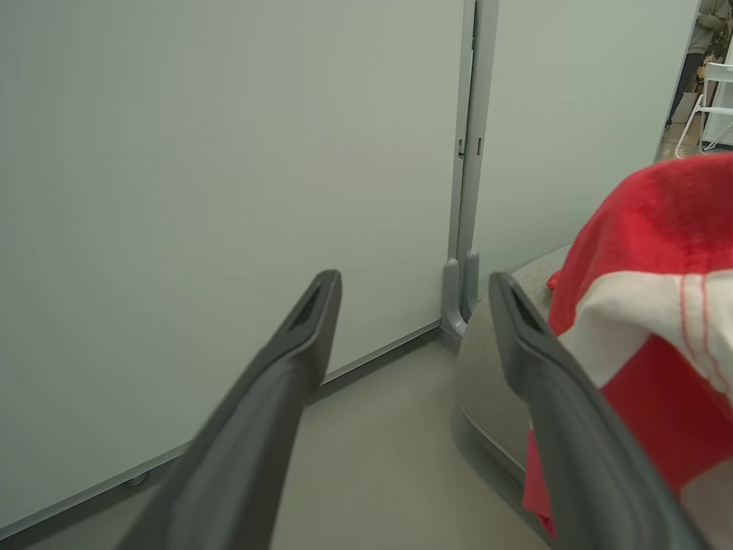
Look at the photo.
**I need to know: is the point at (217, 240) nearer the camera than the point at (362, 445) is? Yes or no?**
Yes.

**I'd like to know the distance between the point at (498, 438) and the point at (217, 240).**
50.8 cm.

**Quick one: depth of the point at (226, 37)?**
45.0 cm.

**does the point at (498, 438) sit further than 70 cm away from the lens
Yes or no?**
No.

